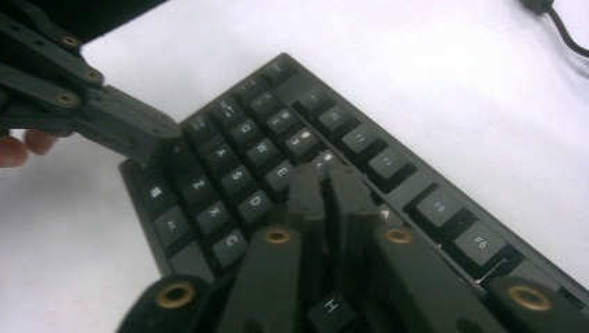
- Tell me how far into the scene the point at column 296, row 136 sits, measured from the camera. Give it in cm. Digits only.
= 15.6
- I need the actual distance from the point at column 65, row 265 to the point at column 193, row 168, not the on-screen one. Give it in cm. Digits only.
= 9.3
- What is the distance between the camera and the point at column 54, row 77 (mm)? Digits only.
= 138
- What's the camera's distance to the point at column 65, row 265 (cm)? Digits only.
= 16.8
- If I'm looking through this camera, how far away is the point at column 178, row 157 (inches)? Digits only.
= 6.7
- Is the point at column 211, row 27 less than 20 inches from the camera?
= Yes.
